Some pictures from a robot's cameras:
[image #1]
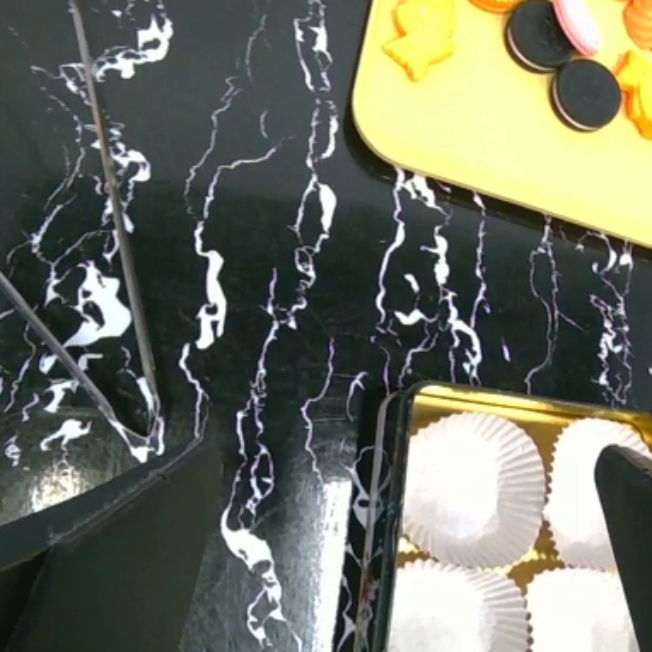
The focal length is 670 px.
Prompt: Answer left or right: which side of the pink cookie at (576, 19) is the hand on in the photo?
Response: left

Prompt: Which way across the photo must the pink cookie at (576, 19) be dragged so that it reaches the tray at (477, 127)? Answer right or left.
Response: left

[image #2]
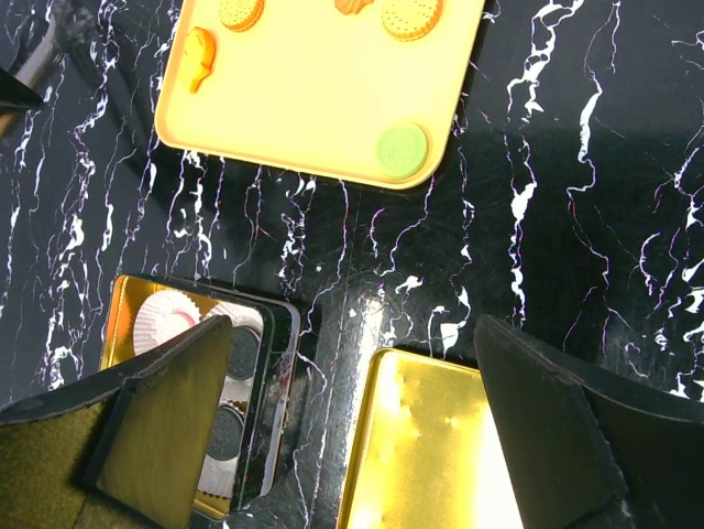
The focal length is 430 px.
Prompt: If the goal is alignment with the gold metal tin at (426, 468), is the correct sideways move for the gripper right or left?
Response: right

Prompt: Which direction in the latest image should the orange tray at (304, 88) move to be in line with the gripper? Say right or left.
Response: right

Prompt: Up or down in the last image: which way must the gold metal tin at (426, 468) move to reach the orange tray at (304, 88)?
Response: up

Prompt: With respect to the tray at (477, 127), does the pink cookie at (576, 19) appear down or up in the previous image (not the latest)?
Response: up

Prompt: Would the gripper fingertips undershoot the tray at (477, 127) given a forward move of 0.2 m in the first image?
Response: yes

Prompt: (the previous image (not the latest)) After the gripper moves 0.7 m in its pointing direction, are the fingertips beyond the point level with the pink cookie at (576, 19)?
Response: yes

